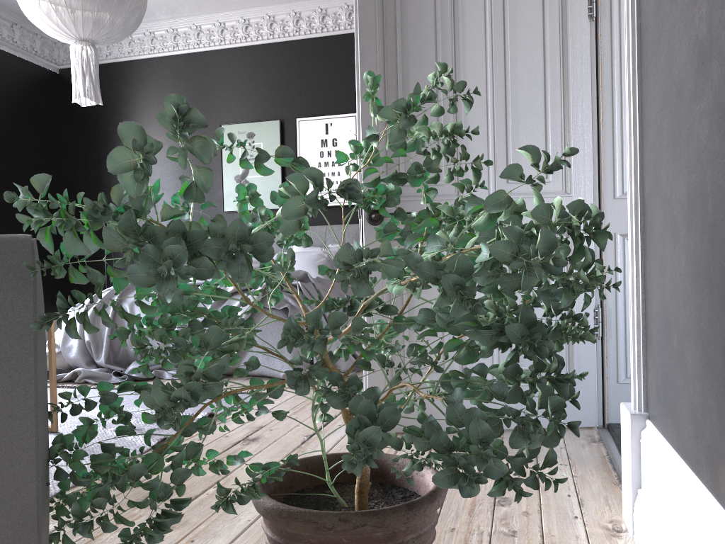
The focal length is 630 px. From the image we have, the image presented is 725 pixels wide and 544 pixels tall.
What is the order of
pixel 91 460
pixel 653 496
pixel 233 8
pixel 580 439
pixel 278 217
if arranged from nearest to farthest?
pixel 278 217 → pixel 91 460 → pixel 653 496 → pixel 580 439 → pixel 233 8

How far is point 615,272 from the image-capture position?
2871 millimetres

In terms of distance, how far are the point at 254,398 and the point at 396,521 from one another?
323 mm

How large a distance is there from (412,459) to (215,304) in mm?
3873

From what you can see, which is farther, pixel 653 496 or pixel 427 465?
pixel 653 496

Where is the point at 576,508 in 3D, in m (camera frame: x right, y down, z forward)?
(0.66, 0.69, 1.92)

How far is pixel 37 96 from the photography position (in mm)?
7890

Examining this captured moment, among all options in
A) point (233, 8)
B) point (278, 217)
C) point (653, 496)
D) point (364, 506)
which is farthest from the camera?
point (233, 8)

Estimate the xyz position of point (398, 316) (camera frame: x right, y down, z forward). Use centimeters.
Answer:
(6, 6, 111)

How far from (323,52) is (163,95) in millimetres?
2141

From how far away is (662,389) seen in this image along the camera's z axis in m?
1.51

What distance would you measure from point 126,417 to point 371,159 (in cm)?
62

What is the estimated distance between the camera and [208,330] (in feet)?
2.62

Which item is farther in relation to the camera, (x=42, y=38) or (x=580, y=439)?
(x=42, y=38)

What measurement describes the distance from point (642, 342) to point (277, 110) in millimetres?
6499

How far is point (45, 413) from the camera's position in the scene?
908mm

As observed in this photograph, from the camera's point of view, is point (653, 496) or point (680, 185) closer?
point (680, 185)

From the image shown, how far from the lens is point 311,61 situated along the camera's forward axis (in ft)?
24.3

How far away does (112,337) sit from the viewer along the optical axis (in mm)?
1236

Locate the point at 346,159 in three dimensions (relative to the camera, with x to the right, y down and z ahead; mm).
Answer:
(-29, -230, 1153)

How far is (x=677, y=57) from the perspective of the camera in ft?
4.27

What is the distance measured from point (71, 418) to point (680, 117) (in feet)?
10.4

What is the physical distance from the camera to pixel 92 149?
8.18m
